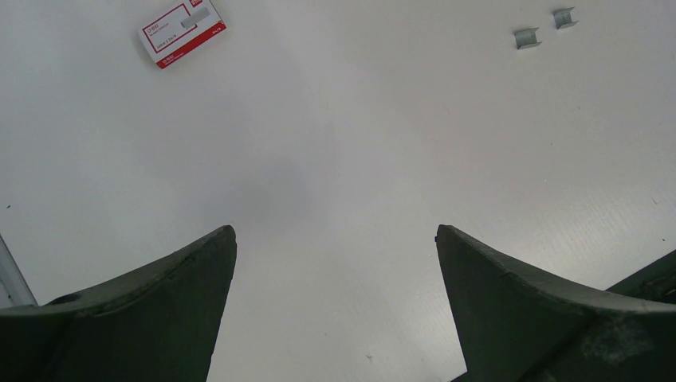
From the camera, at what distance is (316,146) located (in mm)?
294

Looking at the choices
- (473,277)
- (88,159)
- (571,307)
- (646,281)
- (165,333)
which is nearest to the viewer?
(571,307)

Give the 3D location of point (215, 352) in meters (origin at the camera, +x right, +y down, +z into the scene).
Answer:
(-0.108, 0.136, 0.293)

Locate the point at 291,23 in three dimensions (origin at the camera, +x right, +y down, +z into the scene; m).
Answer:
(-0.043, -0.149, 0.299)

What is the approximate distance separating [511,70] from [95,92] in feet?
1.20

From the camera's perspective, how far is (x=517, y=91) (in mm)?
284

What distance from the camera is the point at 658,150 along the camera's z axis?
0.28 meters

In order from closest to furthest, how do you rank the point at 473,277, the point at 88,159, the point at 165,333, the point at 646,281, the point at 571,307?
the point at 571,307
the point at 165,333
the point at 473,277
the point at 646,281
the point at 88,159

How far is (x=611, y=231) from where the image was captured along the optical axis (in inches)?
10.81

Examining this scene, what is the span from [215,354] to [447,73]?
31.0 cm

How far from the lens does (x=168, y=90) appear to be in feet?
1.00

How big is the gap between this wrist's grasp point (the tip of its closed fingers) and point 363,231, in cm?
14.2

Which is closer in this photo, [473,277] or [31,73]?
[473,277]

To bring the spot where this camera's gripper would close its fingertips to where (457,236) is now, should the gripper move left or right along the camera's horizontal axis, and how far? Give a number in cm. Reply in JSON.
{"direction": "right", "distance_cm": 4.5}

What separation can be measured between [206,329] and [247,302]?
18.5 cm

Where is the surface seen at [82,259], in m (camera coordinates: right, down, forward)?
(-0.231, 0.058, 0.305)

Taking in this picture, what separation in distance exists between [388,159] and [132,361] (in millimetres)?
240

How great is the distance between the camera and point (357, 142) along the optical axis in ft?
0.96

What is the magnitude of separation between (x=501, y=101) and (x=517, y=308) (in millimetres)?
245

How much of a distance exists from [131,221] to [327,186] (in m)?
0.18

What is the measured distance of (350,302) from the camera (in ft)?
0.94

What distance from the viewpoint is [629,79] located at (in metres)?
0.28

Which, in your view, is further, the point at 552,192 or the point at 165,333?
the point at 552,192

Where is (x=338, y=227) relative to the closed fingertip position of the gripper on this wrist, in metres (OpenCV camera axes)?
(0.000, 0.011, 0.141)

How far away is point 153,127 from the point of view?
0.30 m

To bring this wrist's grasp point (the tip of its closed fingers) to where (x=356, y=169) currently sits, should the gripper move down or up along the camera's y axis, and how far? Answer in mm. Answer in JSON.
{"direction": "up", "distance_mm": 38}

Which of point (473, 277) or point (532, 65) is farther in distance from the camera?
point (532, 65)
